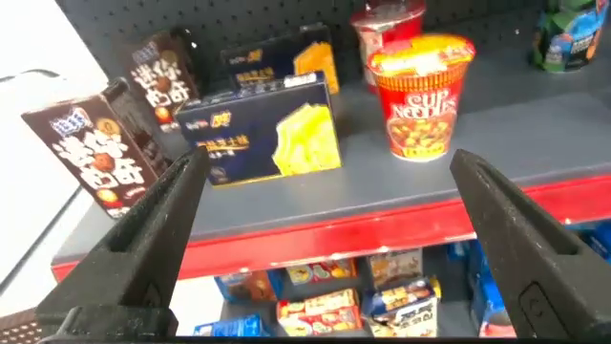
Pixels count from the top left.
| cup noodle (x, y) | 419,96 |
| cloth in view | No. |
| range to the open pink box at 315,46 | No open pink box in this image. |
